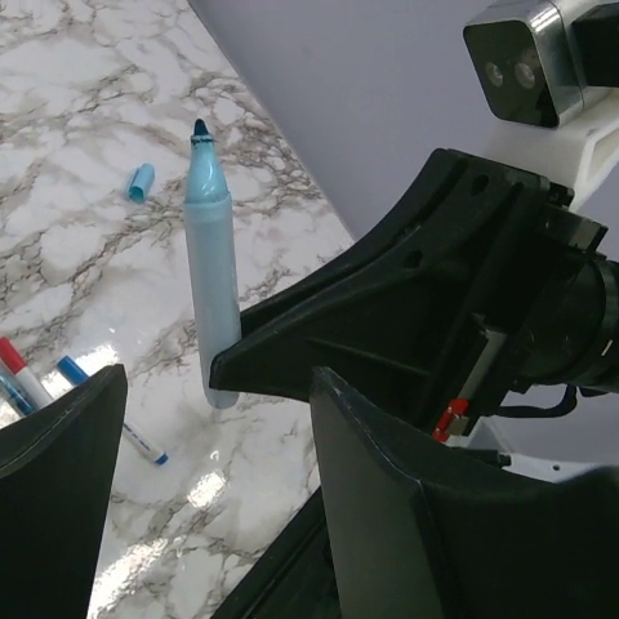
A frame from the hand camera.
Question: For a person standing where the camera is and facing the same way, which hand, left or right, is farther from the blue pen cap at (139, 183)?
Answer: right

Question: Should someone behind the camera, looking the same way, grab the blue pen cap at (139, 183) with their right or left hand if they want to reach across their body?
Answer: right

